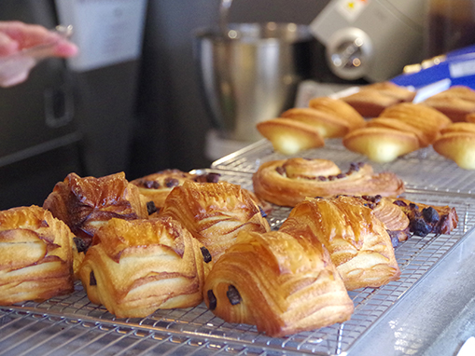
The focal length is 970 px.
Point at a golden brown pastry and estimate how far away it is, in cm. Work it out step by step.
Pixel: (276, 285)
Edge pixels: (209, 276), (351, 300)
Span in the image = sqrt((351 - 209)^2 + (300 - 276)^2) = 144 px
True span ≈ 9.5 cm
Distance from the camera = focal length * true span / span in the image = 970 * 9.5 / 144 = 64.0 cm
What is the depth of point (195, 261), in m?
0.679
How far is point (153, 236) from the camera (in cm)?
66.8
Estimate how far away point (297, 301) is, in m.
0.634
